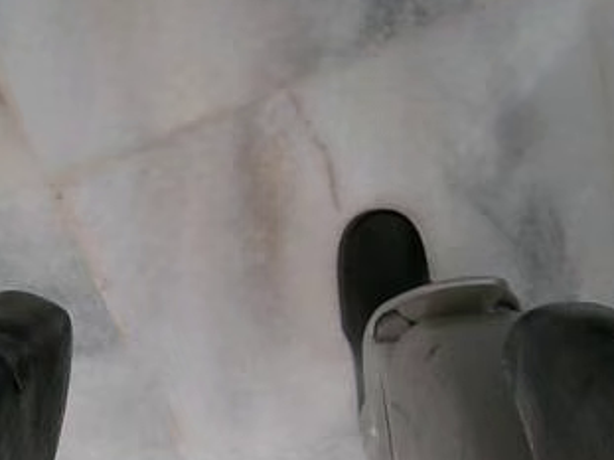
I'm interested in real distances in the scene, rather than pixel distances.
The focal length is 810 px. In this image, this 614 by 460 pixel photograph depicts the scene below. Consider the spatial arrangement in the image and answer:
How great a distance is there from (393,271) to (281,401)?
14.0cm

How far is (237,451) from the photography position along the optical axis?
2.092ft

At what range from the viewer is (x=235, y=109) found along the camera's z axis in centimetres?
61.9

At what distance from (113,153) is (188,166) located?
0.195ft

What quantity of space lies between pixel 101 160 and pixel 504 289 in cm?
36.3

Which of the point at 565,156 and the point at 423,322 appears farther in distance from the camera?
the point at 565,156

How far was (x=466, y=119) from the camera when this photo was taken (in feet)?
2.06

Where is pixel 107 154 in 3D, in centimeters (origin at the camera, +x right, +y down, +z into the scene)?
(-15.7, -5.8, 61.5)

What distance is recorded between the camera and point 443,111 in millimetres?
628

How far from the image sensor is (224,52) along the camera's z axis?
615 millimetres

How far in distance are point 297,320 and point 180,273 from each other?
10.0cm

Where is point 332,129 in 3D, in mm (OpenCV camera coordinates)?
(18, -77, 624)

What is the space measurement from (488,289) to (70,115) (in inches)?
14.99

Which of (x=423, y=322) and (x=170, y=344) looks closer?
(x=423, y=322)

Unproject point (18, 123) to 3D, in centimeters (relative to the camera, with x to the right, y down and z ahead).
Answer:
(-22.5, -8.3, 60.9)

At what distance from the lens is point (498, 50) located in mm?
627

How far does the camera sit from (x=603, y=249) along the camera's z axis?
64.1cm

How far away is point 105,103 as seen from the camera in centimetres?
61.2

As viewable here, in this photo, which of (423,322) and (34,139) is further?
(34,139)

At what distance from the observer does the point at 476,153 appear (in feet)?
2.07

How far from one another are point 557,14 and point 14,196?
44.0 cm
